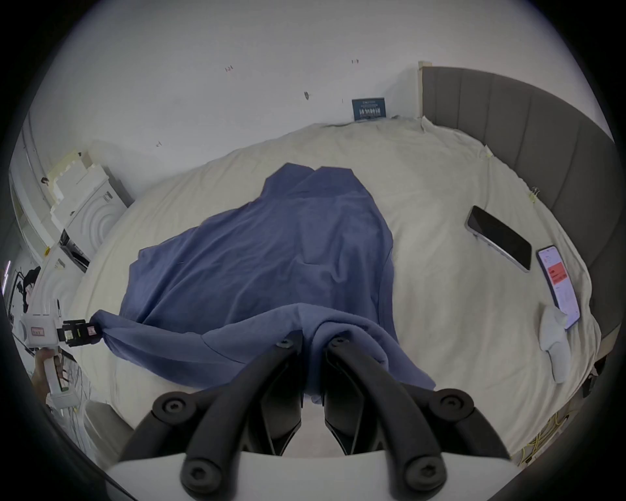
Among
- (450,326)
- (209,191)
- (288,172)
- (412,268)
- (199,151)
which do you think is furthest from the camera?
(199,151)

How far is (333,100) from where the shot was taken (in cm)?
73.8

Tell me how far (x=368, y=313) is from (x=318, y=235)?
0.142 m

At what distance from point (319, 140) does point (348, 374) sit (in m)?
0.713

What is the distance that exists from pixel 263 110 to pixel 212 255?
866 millimetres

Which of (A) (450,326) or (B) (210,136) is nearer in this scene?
(A) (450,326)

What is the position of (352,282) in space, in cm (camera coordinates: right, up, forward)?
(5.0, -4.0, 22.9)

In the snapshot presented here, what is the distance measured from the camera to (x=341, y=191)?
1.114 feet

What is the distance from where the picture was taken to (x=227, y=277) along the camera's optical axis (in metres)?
0.286

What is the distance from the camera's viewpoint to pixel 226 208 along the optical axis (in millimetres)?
427

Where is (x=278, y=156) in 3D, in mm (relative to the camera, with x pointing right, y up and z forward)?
(-123, 331, 588)

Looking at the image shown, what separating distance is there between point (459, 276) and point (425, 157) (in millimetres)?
346

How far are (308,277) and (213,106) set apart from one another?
3.533 feet

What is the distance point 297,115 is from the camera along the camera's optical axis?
797 mm

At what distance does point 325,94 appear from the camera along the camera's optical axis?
0.712m

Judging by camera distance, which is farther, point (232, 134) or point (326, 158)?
point (232, 134)

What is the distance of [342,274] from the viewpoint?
9.43 inches

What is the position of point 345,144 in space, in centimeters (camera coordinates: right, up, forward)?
(10.4, 33.9, 52.6)

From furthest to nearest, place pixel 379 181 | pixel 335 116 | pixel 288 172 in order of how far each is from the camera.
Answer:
1. pixel 335 116
2. pixel 288 172
3. pixel 379 181

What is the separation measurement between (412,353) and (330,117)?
40.79 inches

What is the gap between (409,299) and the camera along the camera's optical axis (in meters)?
0.208

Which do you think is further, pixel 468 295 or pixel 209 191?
pixel 209 191

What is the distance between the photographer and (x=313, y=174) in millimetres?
366
